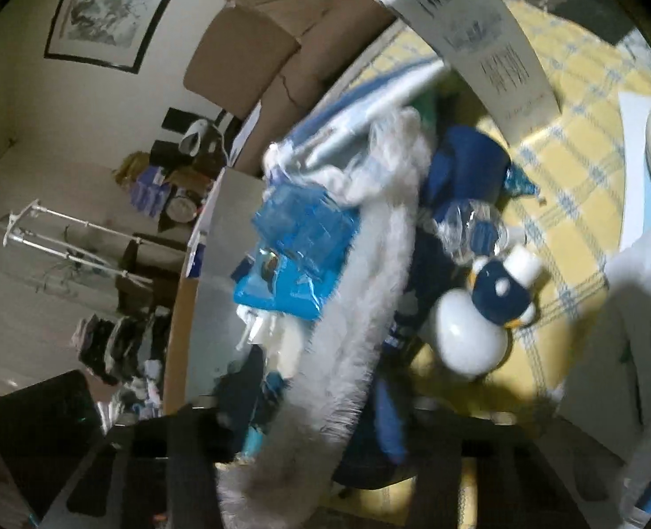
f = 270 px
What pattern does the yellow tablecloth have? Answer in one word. Checked
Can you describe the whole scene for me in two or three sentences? The view is tilted sideways and shows a cluttered table with a checked cloth, holding a pile of blue and white items, a fluffy white strip, a clear plastic bottle and a small penguin-like figure. Behind it are a brown sofa, a framed picture on the wall, a white metal rack and various belongings. Dark gripper parts show along the bottom edge.
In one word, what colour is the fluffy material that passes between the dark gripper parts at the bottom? White
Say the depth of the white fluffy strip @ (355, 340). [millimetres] Its depth is about 99 mm.
